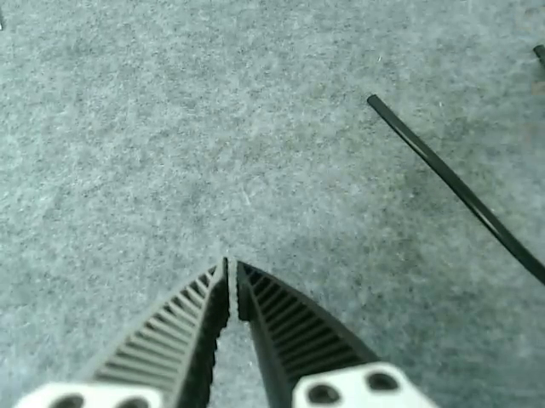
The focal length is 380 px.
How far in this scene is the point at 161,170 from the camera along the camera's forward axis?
0.198m

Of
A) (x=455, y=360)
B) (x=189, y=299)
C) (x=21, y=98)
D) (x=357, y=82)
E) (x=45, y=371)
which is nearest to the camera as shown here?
(x=189, y=299)

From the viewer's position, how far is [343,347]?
0.278 ft

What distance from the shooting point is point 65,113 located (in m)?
0.221

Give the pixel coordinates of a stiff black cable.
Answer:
(454,184)

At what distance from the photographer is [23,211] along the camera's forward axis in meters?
0.201

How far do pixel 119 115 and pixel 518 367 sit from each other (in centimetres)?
22.1

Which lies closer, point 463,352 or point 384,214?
point 463,352

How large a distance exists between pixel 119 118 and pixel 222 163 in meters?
0.068

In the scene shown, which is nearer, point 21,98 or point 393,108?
point 393,108

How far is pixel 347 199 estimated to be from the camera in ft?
0.585

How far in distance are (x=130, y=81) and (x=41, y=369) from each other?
15.5 cm

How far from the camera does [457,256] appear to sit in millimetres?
163

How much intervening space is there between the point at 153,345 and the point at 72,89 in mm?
194

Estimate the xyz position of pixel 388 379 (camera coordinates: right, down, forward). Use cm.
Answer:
(2.3, 3.3, 7.4)

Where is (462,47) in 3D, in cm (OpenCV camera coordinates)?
(9.9, -8.1, 19.9)

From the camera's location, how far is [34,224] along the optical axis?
197 millimetres

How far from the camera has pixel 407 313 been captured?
0.517 ft
